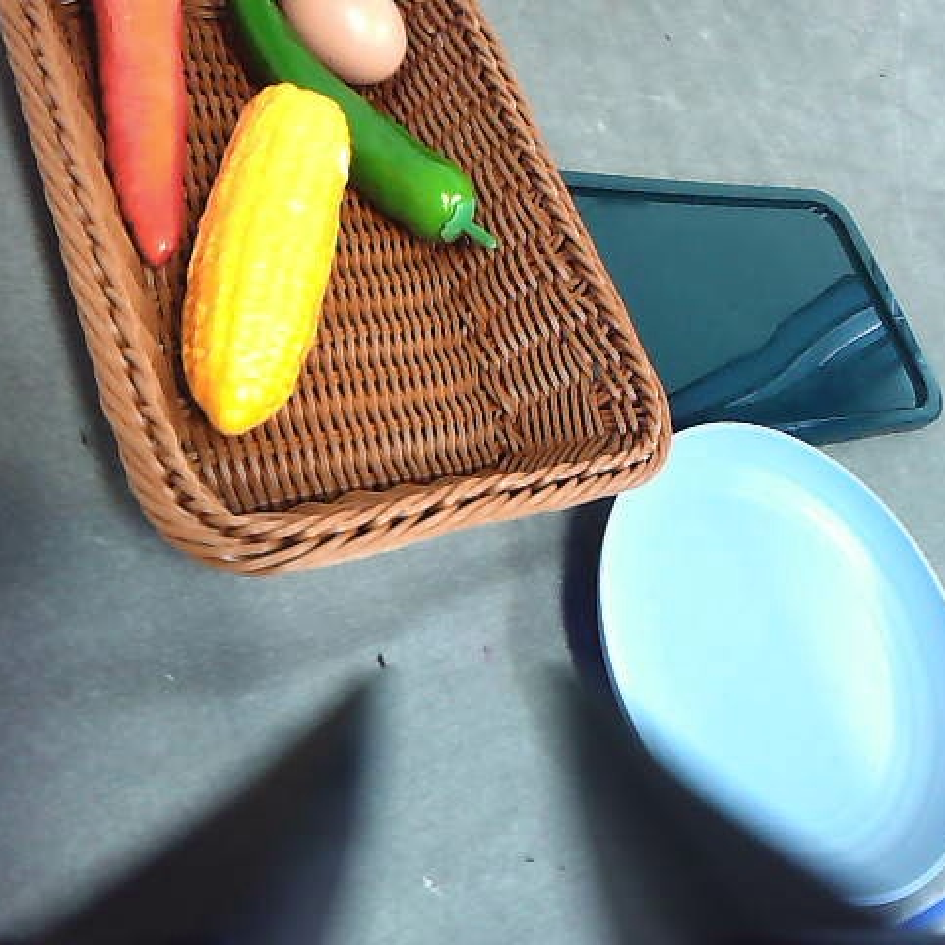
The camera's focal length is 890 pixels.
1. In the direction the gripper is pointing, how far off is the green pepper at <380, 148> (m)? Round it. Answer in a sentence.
The axial distance from the jaws to the green pepper at <380, 148> is 0.29 m.
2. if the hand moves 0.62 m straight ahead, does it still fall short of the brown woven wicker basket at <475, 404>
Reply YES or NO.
NO
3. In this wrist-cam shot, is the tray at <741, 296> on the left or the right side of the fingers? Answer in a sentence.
The side of the gripper that the tray at <741, 296> is on is the right.
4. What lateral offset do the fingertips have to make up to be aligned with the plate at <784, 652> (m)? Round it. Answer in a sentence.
The lateral move that lines the hand up with the plate at <784, 652> is 0.14 m to the right.
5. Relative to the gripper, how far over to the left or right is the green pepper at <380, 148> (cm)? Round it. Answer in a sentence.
Taken left-right from the claw, the green pepper at <380, 148> is located 4 cm to the left.
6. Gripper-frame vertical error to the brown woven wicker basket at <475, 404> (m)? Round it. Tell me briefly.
It's 0.03 m down.
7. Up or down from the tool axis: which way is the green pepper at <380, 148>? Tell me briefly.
Shift up.
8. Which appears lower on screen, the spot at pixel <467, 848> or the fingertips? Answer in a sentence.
In the frame, the spot at pixel <467, 848> appears lower than the fingertips.
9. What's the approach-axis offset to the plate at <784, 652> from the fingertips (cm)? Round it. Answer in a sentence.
To be level with the plate at <784, 652>, the gripper must still advance 24 cm.
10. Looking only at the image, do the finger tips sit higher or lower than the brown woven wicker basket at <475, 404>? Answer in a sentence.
In the image, the finger tips appear lower than the brown woven wicker basket at <475, 404>.
